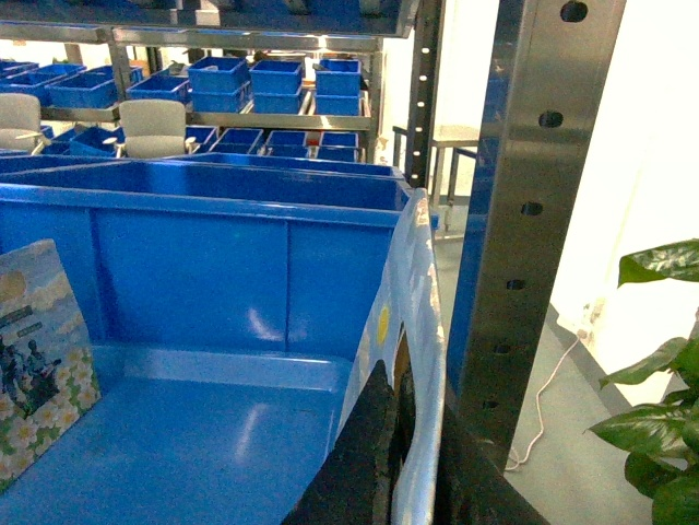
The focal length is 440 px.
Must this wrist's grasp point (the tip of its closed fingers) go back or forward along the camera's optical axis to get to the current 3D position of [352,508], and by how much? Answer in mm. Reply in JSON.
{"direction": "back", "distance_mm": 41}

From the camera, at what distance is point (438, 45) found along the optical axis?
780 millimetres

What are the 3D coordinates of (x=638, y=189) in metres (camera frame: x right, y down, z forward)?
(0.881, -0.254, 1.375)

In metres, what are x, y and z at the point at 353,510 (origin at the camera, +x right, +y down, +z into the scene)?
(-0.001, 0.033, 0.060)

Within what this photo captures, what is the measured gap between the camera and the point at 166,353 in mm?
447

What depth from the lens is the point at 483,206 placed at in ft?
0.871

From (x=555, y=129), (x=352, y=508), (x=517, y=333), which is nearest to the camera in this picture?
(x=352, y=508)

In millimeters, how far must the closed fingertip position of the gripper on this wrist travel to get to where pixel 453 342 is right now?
246

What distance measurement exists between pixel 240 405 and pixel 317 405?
0.073m

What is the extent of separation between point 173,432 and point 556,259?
0.334 meters

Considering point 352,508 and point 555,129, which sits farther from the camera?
point 555,129

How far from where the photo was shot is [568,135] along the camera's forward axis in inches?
9.16

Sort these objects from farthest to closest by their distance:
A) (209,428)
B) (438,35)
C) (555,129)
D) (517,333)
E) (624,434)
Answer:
(624,434) > (438,35) > (209,428) > (517,333) > (555,129)

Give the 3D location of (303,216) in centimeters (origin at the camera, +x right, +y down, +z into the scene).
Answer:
(-5.1, -4.9, 40.0)

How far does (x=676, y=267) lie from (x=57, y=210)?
101.2 cm

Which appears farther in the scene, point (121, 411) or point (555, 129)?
point (121, 411)

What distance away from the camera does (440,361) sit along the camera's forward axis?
7.9 centimetres

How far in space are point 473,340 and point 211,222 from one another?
0.257 meters

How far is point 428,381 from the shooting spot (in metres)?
0.080

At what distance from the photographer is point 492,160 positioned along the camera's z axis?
0.249 m

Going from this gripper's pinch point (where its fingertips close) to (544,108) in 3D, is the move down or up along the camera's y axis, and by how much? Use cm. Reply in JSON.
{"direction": "up", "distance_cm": 10.7}

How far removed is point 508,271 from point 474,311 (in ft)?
0.113

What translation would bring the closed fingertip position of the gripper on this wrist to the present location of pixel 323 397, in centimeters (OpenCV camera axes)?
(-4.4, 10.3, 33.0)

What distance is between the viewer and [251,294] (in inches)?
16.83

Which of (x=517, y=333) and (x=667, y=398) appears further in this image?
(x=667, y=398)

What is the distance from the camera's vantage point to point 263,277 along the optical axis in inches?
16.54

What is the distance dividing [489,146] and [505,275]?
79 mm
